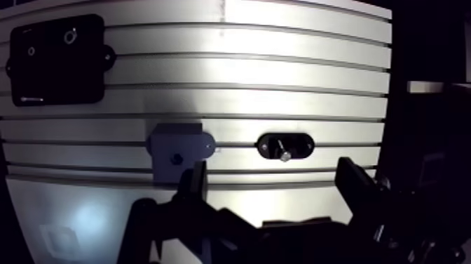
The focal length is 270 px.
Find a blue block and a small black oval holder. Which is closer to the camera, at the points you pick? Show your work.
Blue block: at (175, 150), depth ≈ 38.5 cm
Small black oval holder: at (303, 144), depth ≈ 44.2 cm
Compare the depths: 38.5 < 44.2
Closer: blue block
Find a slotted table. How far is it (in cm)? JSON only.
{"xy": [231, 71], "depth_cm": 42.9}
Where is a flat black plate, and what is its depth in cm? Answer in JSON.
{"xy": [57, 60], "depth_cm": 39.1}
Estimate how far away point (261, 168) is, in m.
0.477
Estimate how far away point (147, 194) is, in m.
0.463
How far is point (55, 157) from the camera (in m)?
0.444
